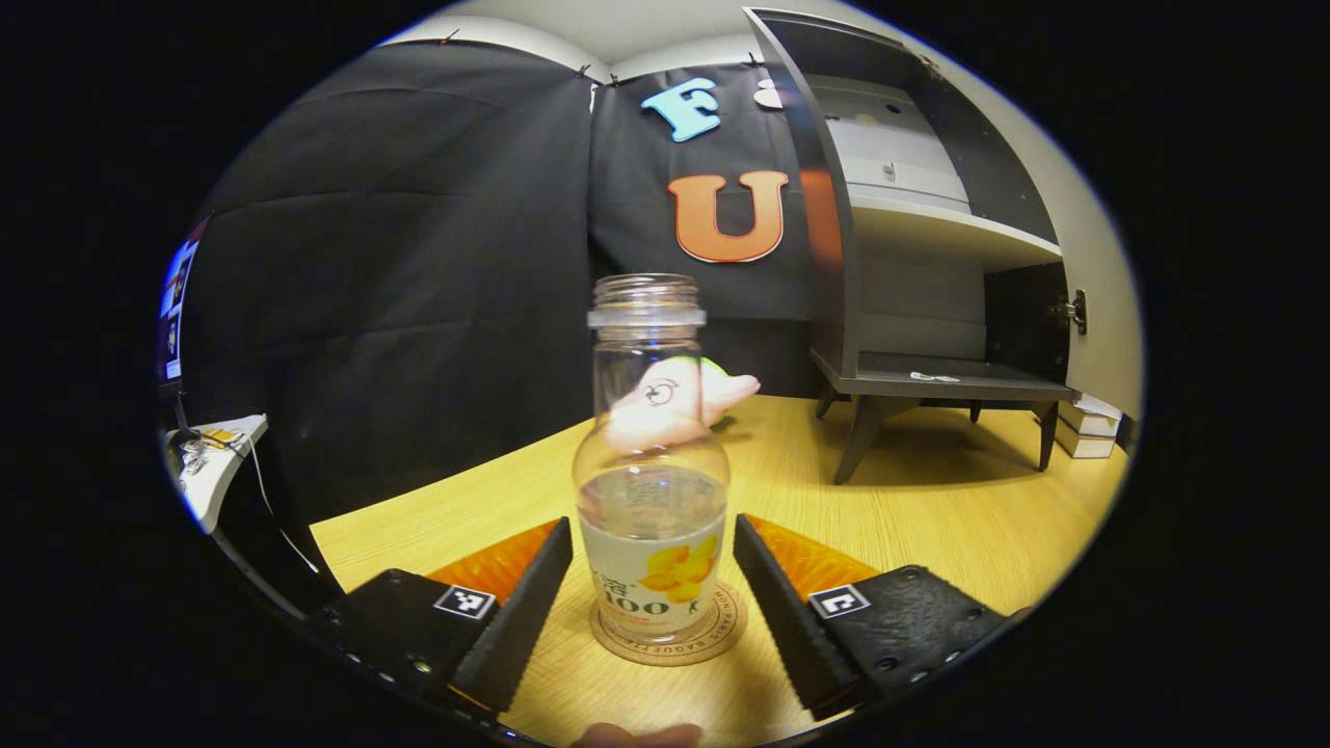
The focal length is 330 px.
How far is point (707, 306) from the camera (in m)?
0.74
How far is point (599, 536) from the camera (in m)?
0.11
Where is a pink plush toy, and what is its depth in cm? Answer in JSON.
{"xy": [653, 417], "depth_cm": 11.1}
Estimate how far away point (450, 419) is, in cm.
61.8
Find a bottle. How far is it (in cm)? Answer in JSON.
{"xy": [648, 463], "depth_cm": 10.8}
